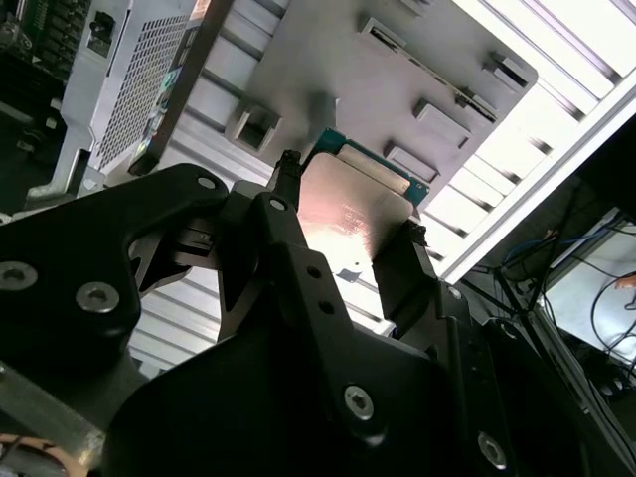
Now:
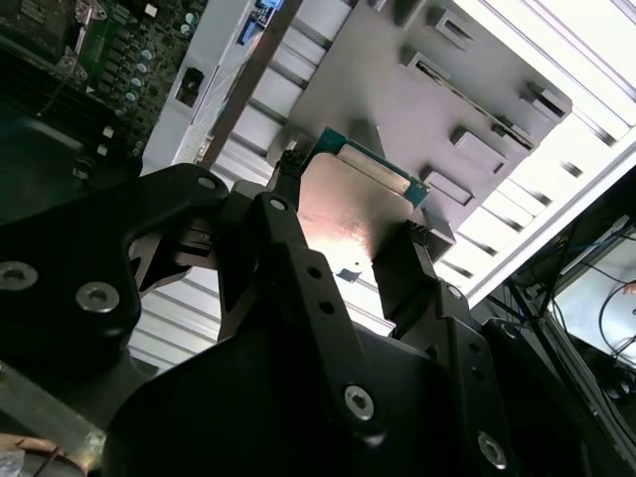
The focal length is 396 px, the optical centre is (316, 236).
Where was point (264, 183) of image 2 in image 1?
[224, 160]
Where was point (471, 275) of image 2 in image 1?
[442, 258]
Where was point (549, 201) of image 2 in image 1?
[518, 179]
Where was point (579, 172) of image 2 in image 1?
[549, 149]
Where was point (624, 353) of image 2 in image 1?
[617, 348]
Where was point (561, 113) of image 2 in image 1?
[524, 83]
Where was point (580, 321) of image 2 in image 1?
[572, 316]
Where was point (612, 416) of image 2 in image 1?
[603, 414]
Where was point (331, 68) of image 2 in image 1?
[287, 37]
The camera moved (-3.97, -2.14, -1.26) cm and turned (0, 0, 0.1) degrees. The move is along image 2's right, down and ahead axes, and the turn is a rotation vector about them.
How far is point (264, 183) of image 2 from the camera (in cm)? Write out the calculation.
In image 1: (224, 160)
Lens distortion: small
Without the rotation = (224, 160) rotated by (0, 0, -0.1) degrees = (224, 160)
Parallax in x = 224 - 264 = -40 px
Pixels from centre = 224 - 316 = -92 px
Depth = (focal length * move right - pixels from centre * move ahead) / parallax = (396 * (-3.97) - (-92) * (-1.26)) / (-40) = (-1572.12 - 115.92) / (-40) = -1688.04 / (-40) = 42.2 cm
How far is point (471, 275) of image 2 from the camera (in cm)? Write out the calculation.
In image 1: (442, 258)
Lens distortion: small
Without the rotation = (442, 258) rotated by (0, 0, -0.1) degrees = (442, 258)
Parallax in x = 442 - 471 = -29 px
Pixels from centre = 442 - 316 = 126 px
Depth = (focal length * move right - pixels from centre * move ahead) / parallax = (396 * (-3.97) - 126 * (-1.26)) / (-29) = (-1572.12 - (-158.76)) / (-29) = -1413.36 / (-29) = 48.7 cm
